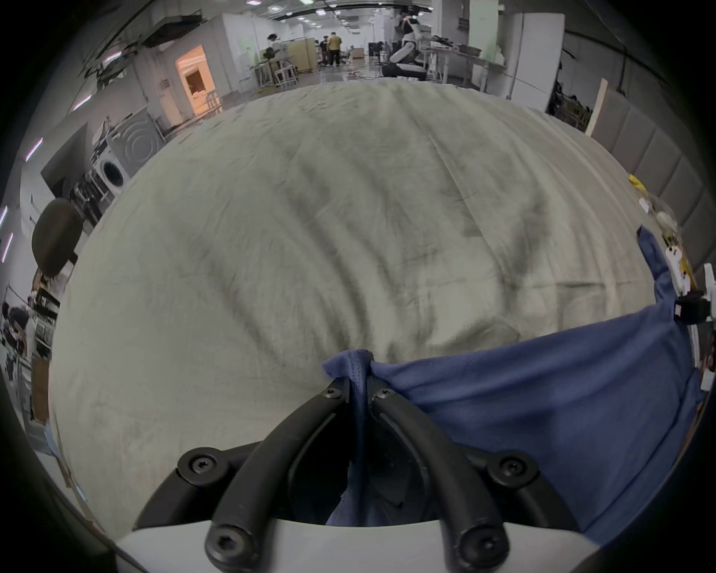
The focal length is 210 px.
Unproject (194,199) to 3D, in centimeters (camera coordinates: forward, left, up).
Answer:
(16.9, 17.4, 9.3)

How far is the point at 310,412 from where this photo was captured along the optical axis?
0.232 feet

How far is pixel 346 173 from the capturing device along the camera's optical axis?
0.16 m

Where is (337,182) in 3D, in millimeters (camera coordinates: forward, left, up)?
(150, 16, 81)

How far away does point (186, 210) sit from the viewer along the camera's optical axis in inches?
6.36

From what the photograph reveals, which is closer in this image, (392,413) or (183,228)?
(392,413)

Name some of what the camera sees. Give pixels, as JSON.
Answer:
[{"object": "blue shirt", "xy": [543, 407]}]

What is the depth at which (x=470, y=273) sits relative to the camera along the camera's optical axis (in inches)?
4.27

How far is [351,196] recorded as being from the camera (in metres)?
0.14

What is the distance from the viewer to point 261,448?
0.165ft

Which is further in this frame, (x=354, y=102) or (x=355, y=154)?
(x=354, y=102)

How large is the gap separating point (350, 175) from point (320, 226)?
0.06m

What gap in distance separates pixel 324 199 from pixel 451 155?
0.13 metres

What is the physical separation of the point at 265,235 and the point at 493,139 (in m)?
0.29

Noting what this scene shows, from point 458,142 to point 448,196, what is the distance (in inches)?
4.49

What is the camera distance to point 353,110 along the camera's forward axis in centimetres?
24.8

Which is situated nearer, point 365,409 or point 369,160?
point 365,409

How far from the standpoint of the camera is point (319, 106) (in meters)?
0.28
